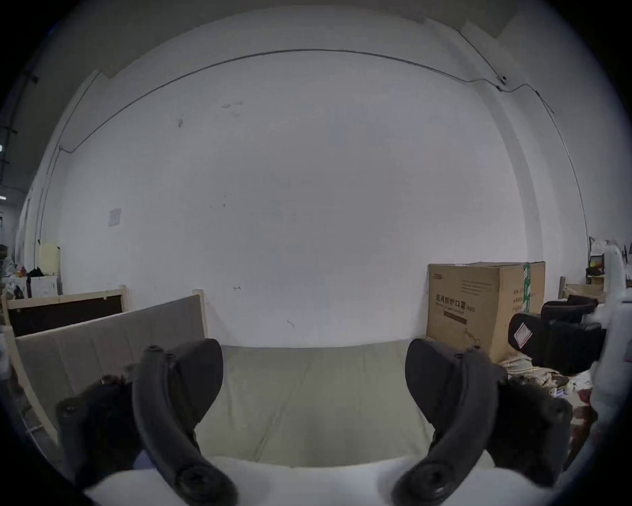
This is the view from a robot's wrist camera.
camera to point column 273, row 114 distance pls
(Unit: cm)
118.1
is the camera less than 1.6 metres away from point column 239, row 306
Yep.
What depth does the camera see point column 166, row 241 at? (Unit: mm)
1131
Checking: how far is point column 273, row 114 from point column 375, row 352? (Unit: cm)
174.8
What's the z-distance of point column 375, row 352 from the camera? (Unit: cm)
99.1
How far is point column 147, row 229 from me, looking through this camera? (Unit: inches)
44.5
